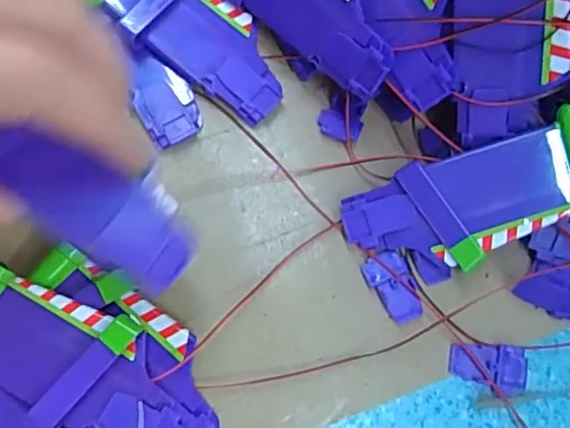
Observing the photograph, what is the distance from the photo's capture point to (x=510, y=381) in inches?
8.14

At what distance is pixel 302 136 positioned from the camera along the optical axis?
234 millimetres

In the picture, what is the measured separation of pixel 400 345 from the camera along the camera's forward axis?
0.207 metres

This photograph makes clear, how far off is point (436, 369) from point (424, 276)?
3.4 centimetres

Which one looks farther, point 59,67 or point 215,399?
point 215,399

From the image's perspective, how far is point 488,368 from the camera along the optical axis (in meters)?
0.207

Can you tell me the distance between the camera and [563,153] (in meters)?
0.199

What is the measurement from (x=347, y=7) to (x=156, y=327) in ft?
0.442

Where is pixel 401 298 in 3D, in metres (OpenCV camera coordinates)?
(0.044, 0.032, 0.212)

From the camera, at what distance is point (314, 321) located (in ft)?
0.697

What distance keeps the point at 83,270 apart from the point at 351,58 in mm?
126

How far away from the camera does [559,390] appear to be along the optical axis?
208 mm

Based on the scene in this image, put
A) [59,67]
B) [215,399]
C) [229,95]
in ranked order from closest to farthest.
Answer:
[59,67] < [215,399] < [229,95]

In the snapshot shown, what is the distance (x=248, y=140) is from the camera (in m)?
0.230

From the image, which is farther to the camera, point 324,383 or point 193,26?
point 193,26

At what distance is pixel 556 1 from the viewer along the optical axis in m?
0.181

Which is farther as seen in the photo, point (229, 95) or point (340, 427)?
point (229, 95)

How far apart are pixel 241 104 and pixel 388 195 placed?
6.9 centimetres

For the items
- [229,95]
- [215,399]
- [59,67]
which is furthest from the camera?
[229,95]

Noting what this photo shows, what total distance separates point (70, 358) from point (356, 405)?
4.04 inches

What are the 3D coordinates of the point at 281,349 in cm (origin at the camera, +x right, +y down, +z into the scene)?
(-0.1, 5.0, 20.9)

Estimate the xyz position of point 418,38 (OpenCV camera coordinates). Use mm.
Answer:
(47, -62, 198)

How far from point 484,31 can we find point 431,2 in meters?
0.021
